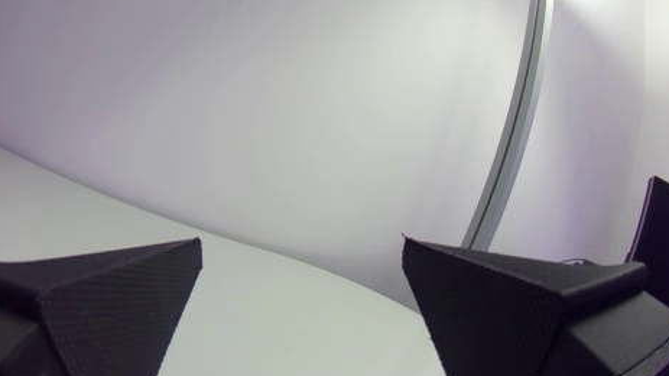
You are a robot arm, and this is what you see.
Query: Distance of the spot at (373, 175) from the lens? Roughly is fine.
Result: 34 in
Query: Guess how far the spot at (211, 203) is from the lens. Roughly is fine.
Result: 31 in
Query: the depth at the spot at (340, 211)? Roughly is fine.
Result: 34 in
